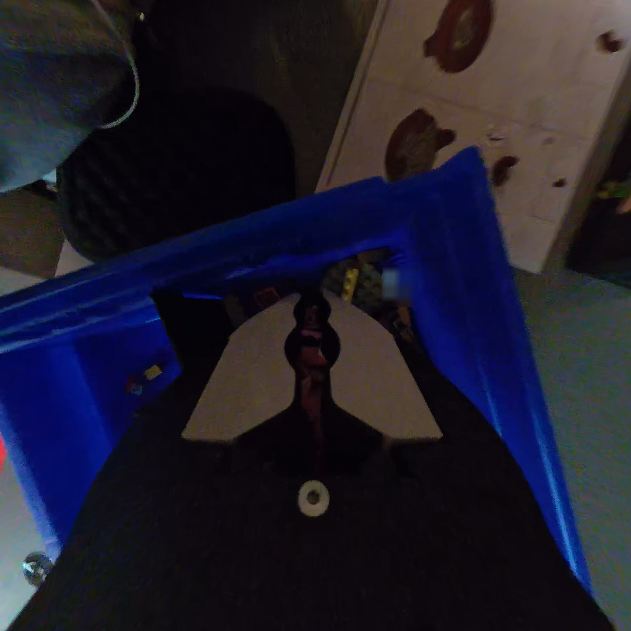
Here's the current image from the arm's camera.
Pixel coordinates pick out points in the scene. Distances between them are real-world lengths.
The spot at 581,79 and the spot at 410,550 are 298 mm apart.
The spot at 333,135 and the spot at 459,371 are 188 mm apart.
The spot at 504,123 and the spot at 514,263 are 100 mm apart.
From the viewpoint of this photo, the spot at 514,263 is 195 mm away.
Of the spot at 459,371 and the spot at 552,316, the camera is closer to the spot at 459,371.
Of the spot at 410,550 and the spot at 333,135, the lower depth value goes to the spot at 410,550.
